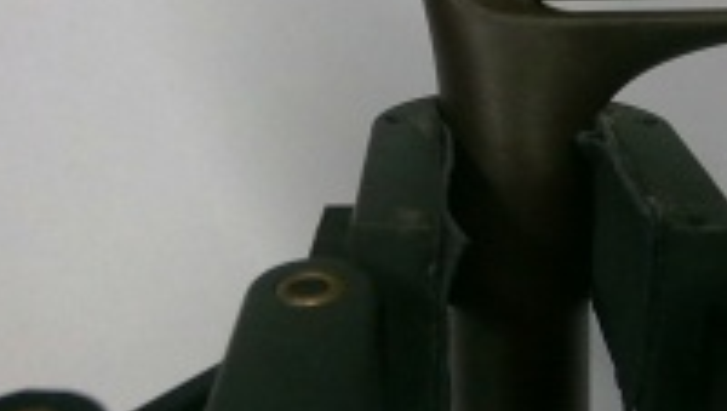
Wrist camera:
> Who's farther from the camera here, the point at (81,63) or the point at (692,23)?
point at (81,63)
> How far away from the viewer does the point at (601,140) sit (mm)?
80
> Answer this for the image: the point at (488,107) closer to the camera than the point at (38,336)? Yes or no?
Yes.
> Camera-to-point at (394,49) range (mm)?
181
